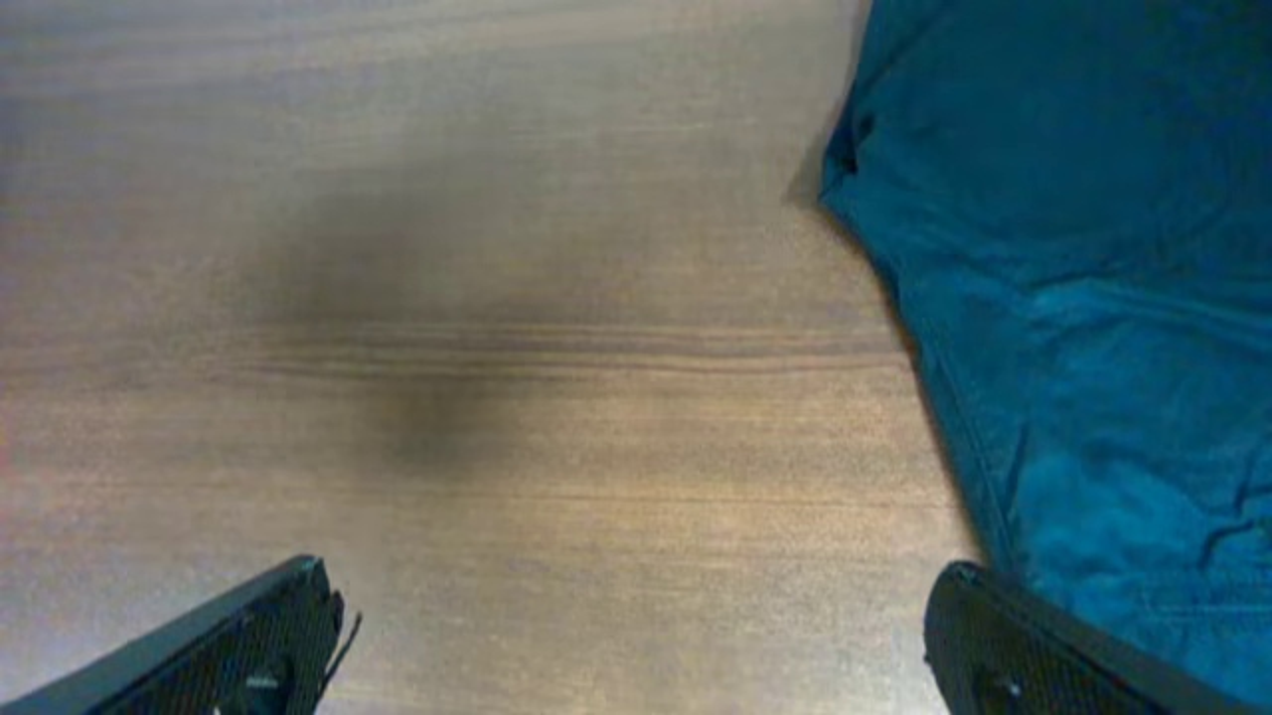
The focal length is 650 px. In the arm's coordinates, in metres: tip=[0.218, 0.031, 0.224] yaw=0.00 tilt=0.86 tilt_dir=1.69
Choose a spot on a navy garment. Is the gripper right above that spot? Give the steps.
Navy garment: pixel (1048, 177)
Going straight down, the gripper lands at: (697, 631)
Error right in the picture ≈ 0.212 m
Error up in the picture ≈ 0.242 m
Picture right, in the arm's axes = (cos(yaw), sin(yaw)) = (cos(0.00), sin(0.00)) = (1.000, 0.000)
Picture up, in the arm's axes = (-sin(yaw), cos(yaw)) = (0.000, 1.000)
Move = error right × picture right + error up × picture up = 0.212 × (1.000, 0.000) + 0.242 × (0.000, 1.000) = (0.212, 0.242) m
New position = tip + move = (0.218, 0.031) + (0.212, 0.242) = (0.430, 0.273) m
Length of the move = √(0.212² + 0.242²) = 0.322 m
Lined up (within 0.02 m)? 0.322 ≥ 0.02, so no
